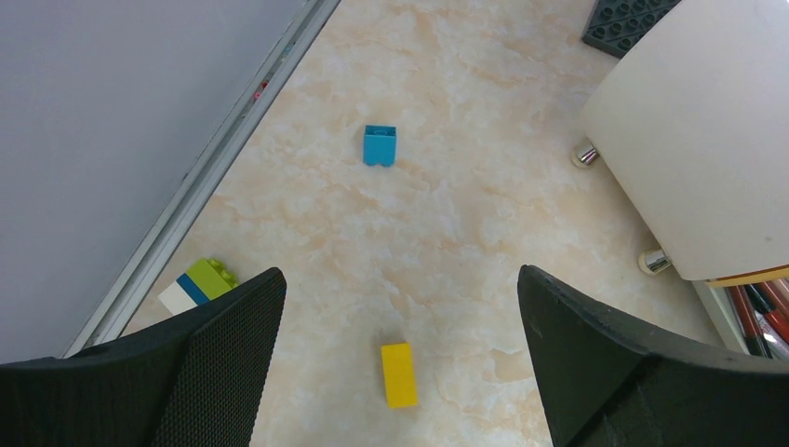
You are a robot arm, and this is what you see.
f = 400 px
side shift to align with the yellow cube (metres): left 0.005
forward gap from the fingertips along the approach axis to the yellow cube (metres): 0.054
